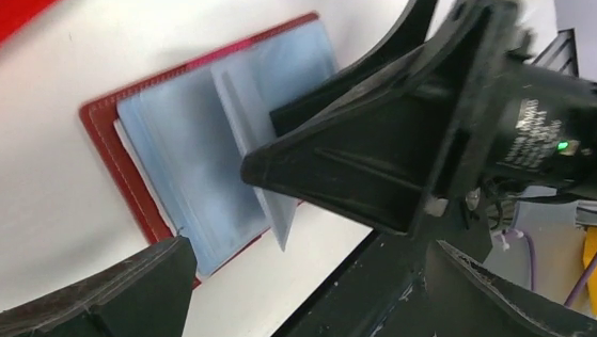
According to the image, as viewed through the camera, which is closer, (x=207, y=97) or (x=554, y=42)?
(x=207, y=97)

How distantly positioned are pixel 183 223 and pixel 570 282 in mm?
722

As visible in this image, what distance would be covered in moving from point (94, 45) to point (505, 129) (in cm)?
18.3

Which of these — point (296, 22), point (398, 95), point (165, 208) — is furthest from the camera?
point (296, 22)

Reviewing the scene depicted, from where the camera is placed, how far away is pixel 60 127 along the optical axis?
0.20 meters

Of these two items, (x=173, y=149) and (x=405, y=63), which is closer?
(x=405, y=63)

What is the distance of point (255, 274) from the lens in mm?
273

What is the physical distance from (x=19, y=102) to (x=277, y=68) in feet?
0.43

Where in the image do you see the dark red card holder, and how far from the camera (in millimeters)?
(184, 138), 231 millimeters

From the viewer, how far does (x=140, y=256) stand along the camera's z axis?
0.12 meters

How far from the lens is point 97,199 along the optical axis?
0.686ft

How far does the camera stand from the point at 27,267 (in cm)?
19.0

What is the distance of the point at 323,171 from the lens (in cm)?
20.4

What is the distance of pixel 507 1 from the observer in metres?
0.16

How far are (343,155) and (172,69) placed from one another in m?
0.10

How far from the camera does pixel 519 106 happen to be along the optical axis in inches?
7.82

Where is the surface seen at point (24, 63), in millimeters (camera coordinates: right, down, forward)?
(-108, -41, 189)

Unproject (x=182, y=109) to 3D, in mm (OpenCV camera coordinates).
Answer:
(-56, -28, 230)
